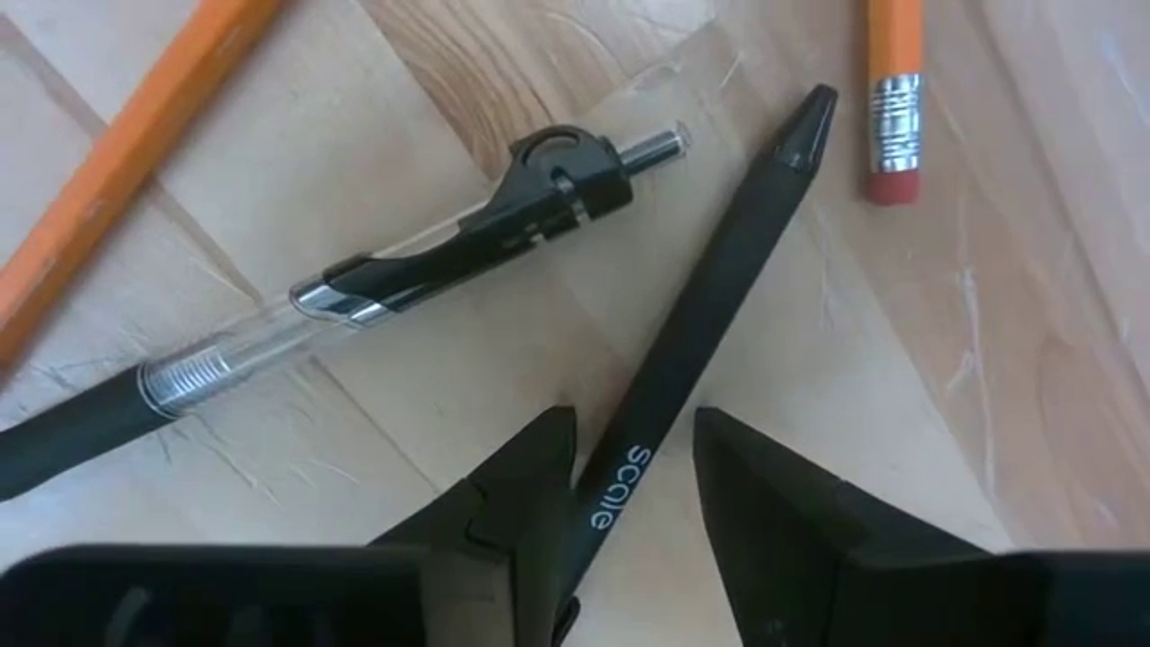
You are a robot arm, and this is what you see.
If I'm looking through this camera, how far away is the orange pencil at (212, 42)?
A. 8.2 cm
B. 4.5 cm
A
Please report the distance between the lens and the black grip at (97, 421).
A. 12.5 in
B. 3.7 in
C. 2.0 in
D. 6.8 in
B
